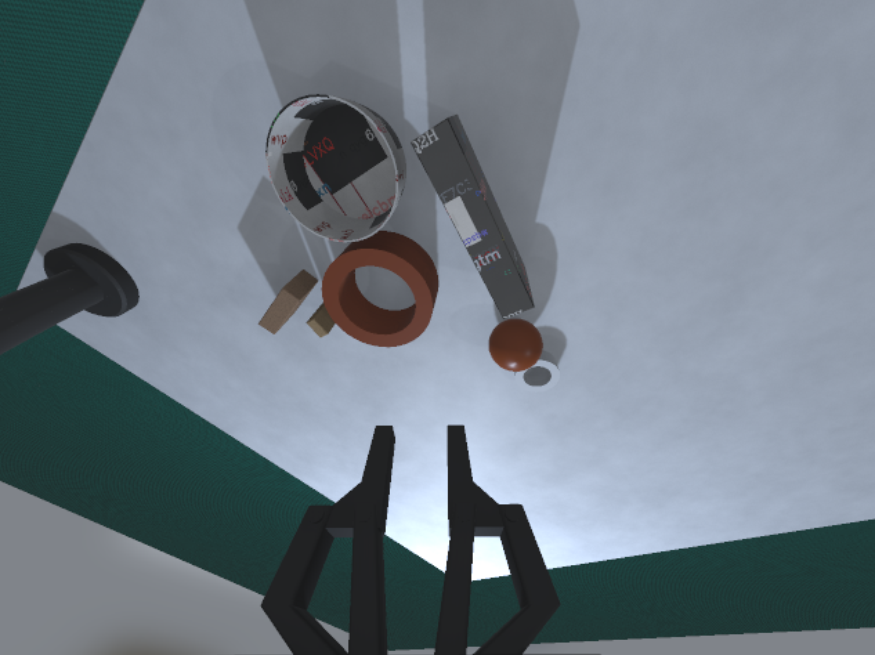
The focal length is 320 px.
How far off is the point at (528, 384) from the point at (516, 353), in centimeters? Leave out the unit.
9
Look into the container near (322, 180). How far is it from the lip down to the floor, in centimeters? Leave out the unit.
5
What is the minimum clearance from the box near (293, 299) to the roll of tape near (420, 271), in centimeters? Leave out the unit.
3
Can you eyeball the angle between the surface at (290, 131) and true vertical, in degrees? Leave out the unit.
5
